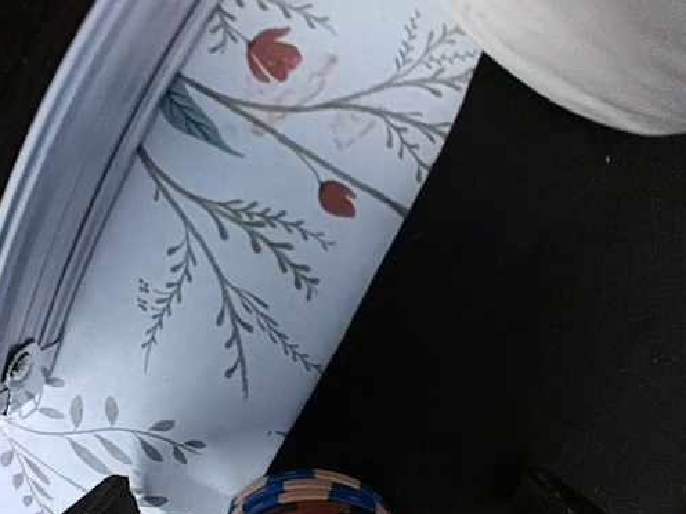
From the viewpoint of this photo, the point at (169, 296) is 9.0 centimeters away.
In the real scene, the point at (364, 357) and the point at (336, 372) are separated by 0.6 centimeters, point to point.
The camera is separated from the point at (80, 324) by 9.1 centimeters.
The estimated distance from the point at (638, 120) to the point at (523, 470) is 7.7 centimeters.
